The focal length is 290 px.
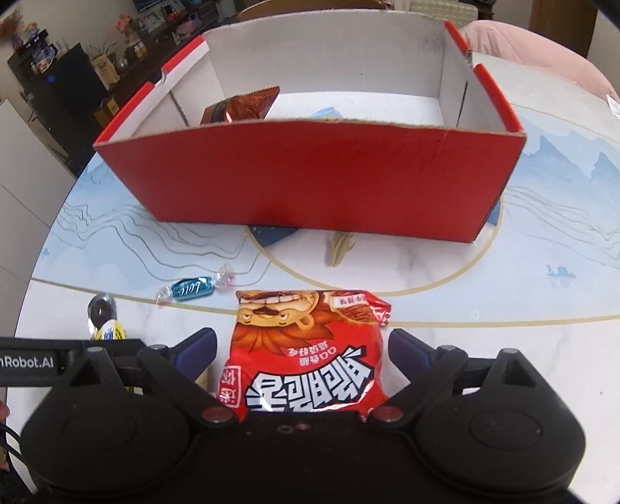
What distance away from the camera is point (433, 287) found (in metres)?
0.186

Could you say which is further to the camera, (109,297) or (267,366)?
(109,297)

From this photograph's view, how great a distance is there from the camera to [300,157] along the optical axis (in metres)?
0.146

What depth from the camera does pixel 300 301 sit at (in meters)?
0.150

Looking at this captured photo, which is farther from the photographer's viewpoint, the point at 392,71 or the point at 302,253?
the point at 392,71

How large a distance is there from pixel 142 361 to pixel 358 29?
1.088 ft

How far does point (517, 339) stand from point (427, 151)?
0.144 metres

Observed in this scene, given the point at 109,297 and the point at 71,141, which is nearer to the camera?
the point at 109,297

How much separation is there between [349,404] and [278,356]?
0.039 meters

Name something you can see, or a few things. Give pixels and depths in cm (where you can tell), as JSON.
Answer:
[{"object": "red lion snack bag", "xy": [310, 349], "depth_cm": 13.1}, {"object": "brown packet", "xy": [240, 109], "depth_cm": 23.2}, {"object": "open red box", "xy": [310, 178], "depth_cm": 16.3}, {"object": "pink cushion", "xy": [543, 50]}, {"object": "dark cabinet", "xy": [70, 78]}]

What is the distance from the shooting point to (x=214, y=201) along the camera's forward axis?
0.671 feet

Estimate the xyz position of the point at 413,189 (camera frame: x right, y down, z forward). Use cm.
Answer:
(6.2, -4.3, 15.3)

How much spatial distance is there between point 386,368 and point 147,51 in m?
3.178

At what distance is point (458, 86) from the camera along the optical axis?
0.621 feet

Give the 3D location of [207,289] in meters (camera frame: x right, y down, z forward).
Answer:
(-0.072, 0.019, 0.206)

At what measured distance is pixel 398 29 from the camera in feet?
0.698

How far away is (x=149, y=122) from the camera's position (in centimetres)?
21.0

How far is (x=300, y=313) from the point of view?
14.5 centimetres
